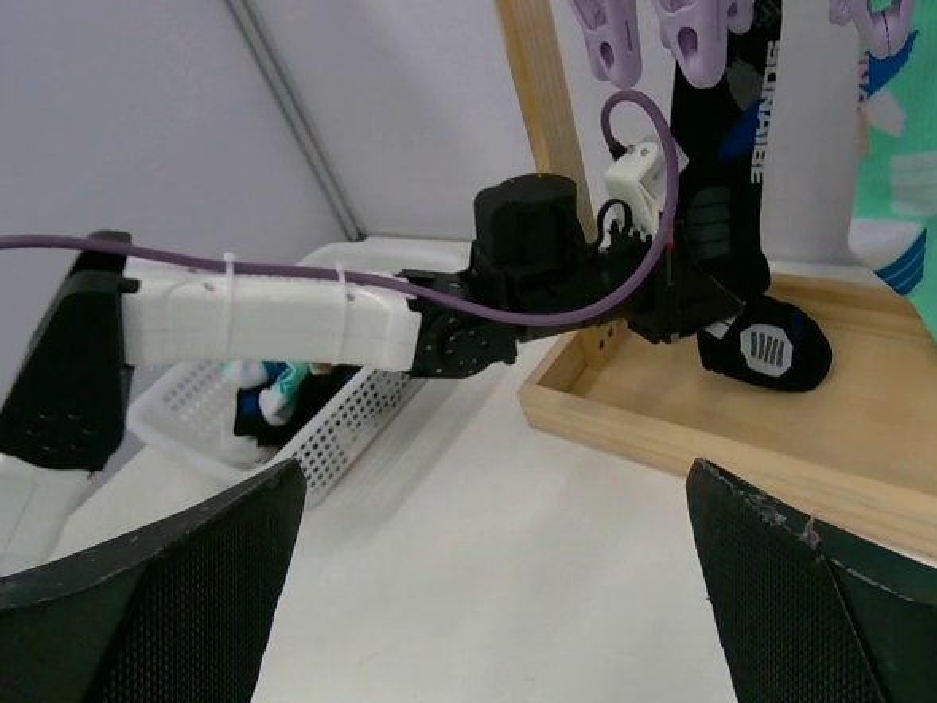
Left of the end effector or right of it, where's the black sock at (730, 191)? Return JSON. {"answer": "right"}
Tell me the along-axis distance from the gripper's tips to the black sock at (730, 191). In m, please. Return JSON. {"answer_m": 0.355}
